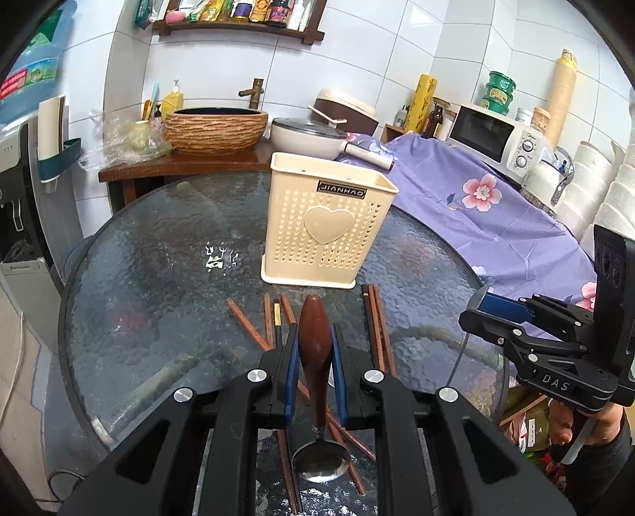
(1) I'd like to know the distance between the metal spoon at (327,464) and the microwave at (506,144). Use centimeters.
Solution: 109 cm
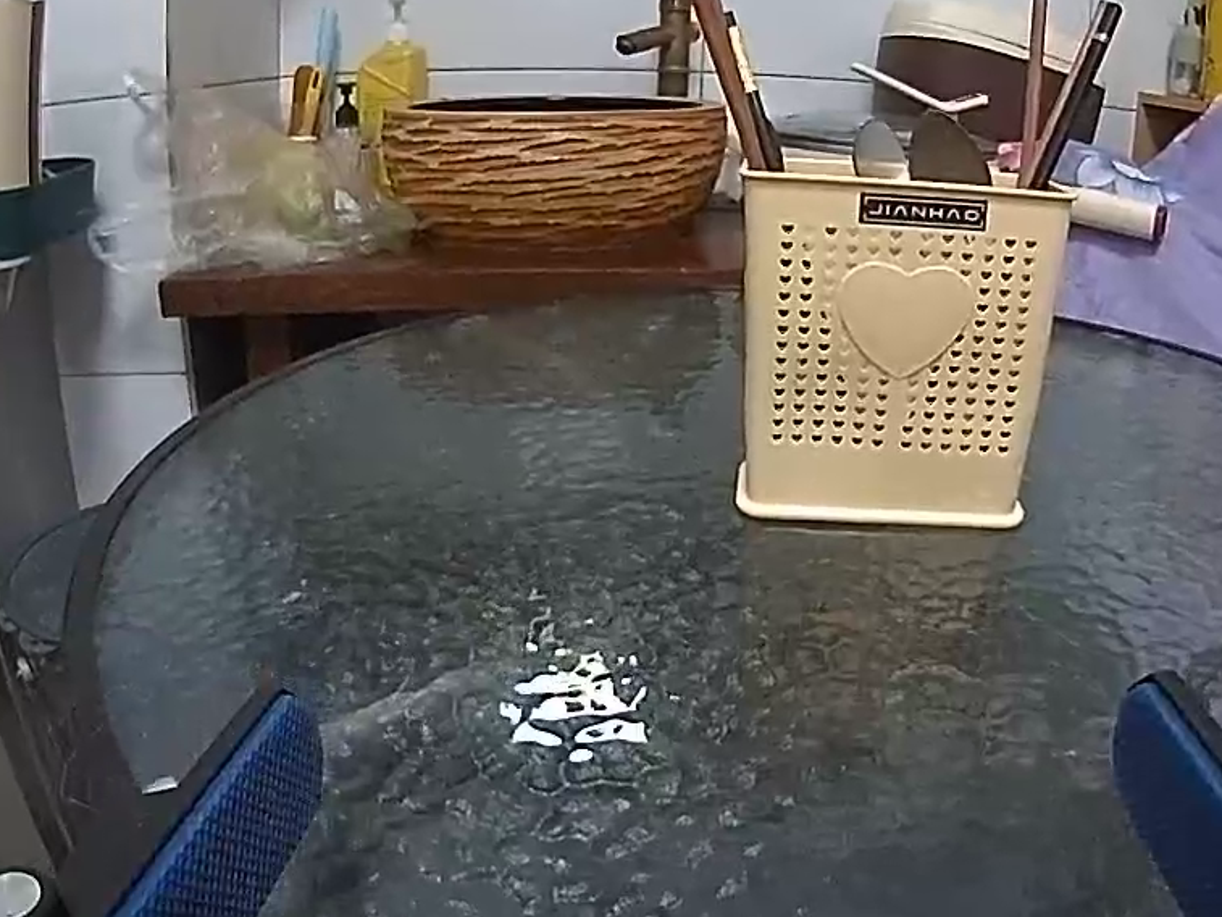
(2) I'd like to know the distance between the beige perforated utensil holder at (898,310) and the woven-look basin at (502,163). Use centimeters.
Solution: 61 cm
